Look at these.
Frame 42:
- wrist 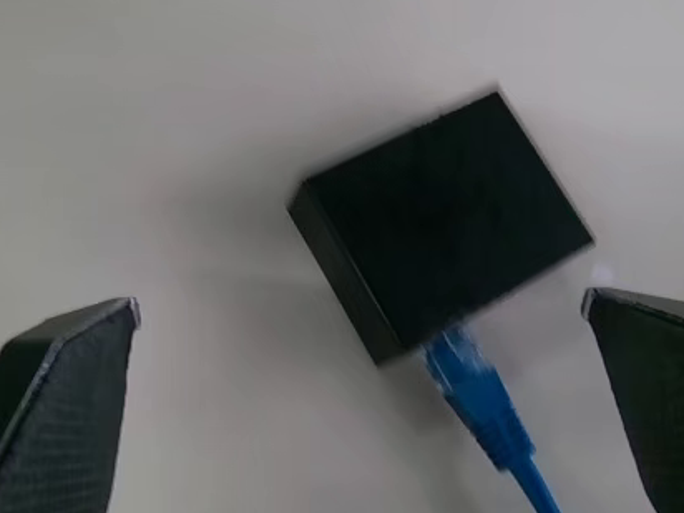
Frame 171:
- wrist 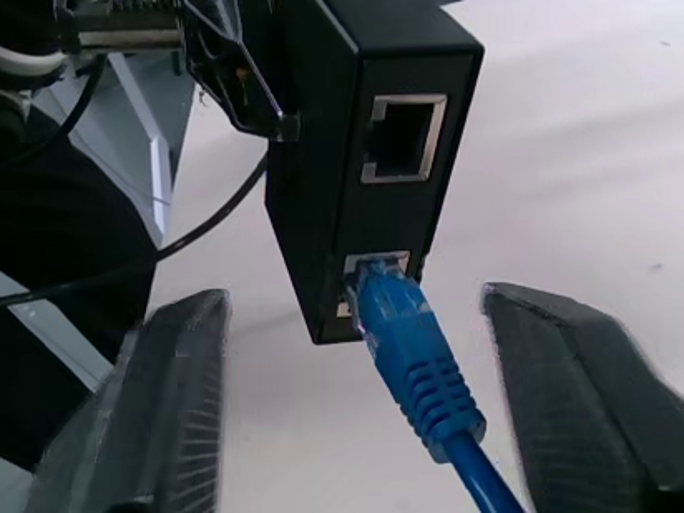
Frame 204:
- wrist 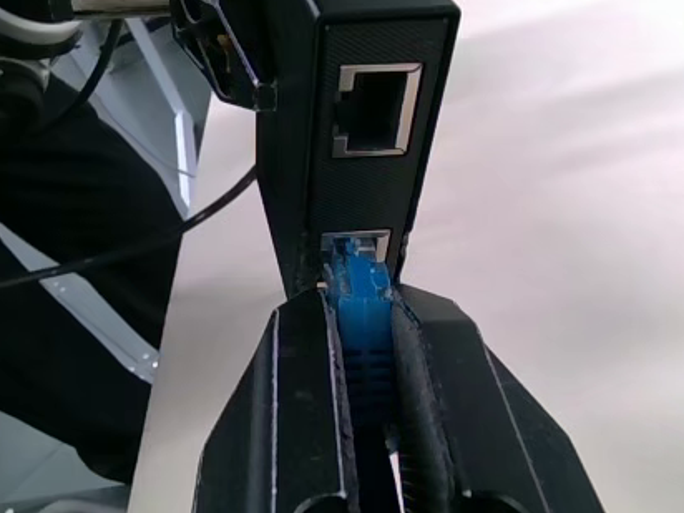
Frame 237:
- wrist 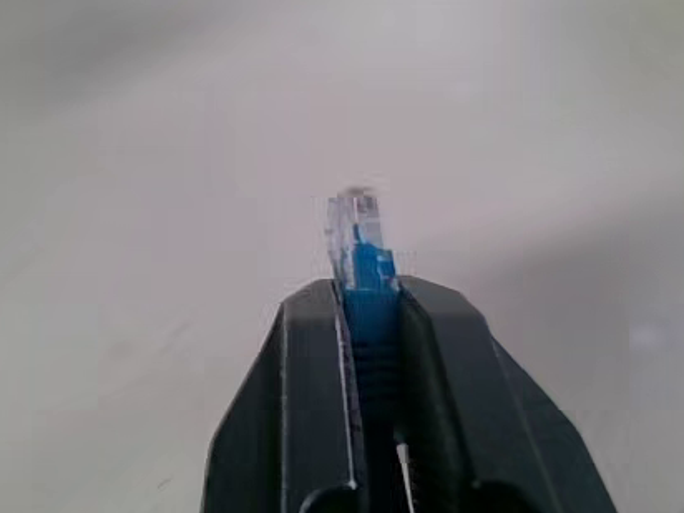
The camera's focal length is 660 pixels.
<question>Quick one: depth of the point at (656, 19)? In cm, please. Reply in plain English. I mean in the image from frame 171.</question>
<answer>The range from the camera to the point at (656, 19) is 45.0 cm.</answer>
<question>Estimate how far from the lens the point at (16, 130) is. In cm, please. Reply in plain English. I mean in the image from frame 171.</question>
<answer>The point at (16, 130) sits 30.9 cm from the camera.</answer>
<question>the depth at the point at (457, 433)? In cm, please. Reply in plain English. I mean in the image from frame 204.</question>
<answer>The estimated depth of the point at (457, 433) from the camera is 6.3 cm.</answer>
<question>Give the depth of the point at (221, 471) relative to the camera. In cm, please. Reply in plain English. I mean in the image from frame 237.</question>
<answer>The distance between the lens and the point at (221, 471) is 6.3 cm.</answer>
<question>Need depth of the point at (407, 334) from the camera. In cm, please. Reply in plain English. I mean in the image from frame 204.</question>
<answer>The depth of the point at (407, 334) is 7.9 cm.</answer>
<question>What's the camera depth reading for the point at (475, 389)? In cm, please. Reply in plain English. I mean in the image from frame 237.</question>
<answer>Seen from the camera, the point at (475, 389) lies at a depth of 6.8 cm.</answer>
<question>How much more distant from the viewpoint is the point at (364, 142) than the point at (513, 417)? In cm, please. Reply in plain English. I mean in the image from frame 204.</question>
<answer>Along the optical axis, the point at (364, 142) is offset behind the point at (513, 417) by 3.6 cm.</answer>
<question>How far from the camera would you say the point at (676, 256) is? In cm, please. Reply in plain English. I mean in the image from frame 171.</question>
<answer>Measured from the camera, the point at (676, 256) is 28.5 cm away.</answer>
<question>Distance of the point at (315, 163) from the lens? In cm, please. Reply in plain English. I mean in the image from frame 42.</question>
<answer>The distance between the camera and the point at (315, 163) comes out to 15.3 cm.</answer>
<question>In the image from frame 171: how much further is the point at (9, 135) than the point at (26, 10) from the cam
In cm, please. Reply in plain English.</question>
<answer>The extra depth of the point at (9, 135) over the point at (26, 10) is 5.5 cm.</answer>
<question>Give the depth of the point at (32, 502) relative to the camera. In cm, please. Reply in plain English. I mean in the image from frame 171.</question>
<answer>The camera is separated from the point at (32, 502) by 6.0 cm.</answer>
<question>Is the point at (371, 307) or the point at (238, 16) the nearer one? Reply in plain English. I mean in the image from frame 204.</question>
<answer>Of the two, the point at (371, 307) and the point at (238, 16), the one nearest the camera is the point at (371, 307).</answer>
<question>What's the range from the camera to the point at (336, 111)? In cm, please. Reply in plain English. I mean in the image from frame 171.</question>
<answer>Along the camera's viewing axis, the point at (336, 111) is 11.0 cm out.</answer>
